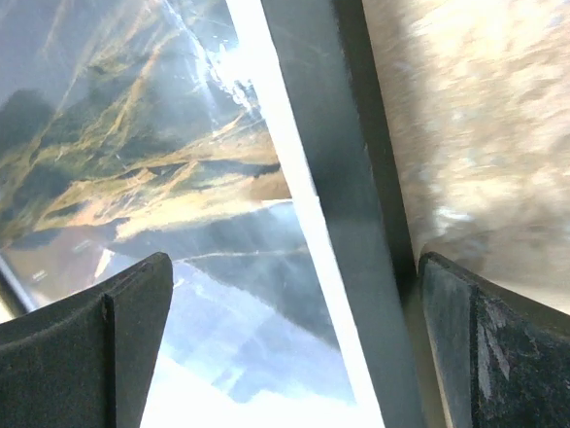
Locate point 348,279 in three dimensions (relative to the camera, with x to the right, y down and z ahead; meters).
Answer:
(0.022, 0.023, 0.148)

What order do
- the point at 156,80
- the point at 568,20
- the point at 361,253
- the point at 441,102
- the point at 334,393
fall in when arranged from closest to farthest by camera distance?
1. the point at 568,20
2. the point at 441,102
3. the point at 361,253
4. the point at 156,80
5. the point at 334,393

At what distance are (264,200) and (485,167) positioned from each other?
3.13 inches

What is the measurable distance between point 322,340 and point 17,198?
21.0 centimetres

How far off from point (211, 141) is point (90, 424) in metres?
0.10

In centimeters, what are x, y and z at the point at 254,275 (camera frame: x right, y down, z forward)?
(-1.3, 2.7, 18.8)

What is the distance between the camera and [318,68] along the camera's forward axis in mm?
122

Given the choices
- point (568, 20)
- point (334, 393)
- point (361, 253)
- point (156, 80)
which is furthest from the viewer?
point (334, 393)

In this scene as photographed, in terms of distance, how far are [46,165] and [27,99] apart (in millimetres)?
37

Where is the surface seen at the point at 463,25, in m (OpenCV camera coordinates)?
(0.046, -0.049, 0.108)

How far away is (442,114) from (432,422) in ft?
0.41

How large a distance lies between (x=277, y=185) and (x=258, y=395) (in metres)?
0.14

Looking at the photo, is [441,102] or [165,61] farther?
[165,61]

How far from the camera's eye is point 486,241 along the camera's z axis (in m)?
0.13

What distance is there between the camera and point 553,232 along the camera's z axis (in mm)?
122

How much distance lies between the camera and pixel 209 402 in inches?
10.49

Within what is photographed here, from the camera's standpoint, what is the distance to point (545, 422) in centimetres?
7.3

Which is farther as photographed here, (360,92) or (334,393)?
(334,393)

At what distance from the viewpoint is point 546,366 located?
0.236 ft

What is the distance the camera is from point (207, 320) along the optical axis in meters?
0.22

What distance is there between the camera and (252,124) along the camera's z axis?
151 mm

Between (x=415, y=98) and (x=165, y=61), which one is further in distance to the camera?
(x=165, y=61)

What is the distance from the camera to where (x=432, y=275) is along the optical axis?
0.442ft
